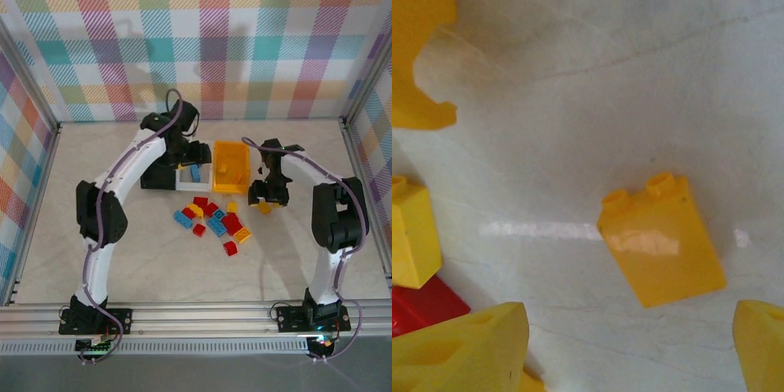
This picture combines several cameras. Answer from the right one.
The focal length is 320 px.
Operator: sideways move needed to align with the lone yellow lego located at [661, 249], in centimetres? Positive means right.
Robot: 1
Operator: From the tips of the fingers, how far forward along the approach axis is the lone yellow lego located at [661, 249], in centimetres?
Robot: 2
